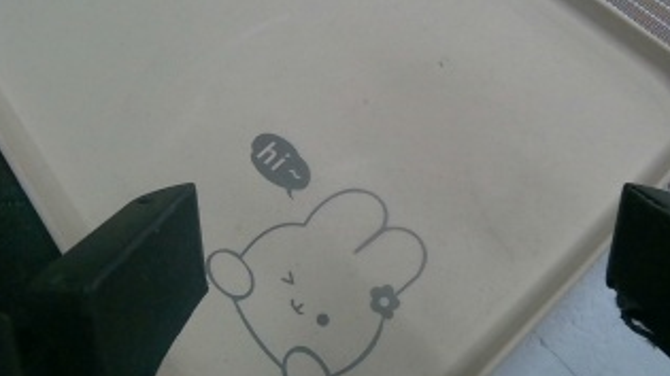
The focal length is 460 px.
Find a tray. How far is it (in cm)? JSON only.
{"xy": [409, 107], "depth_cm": 21.5}
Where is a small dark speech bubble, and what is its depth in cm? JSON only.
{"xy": [279, 164], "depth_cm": 19.8}
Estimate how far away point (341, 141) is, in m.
0.204
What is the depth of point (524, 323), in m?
0.170
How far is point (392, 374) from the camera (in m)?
0.162
